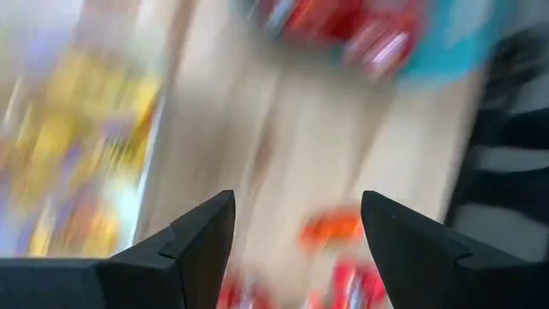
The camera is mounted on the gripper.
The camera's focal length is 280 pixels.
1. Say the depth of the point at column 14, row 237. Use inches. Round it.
8 inches
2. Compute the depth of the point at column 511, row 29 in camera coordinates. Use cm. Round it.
31 centimetres
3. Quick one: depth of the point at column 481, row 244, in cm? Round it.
7 centimetres
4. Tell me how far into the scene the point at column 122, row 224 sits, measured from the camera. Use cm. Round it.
23 centimetres
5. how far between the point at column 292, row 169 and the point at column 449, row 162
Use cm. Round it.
19 centimetres
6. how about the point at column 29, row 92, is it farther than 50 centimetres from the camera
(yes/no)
no
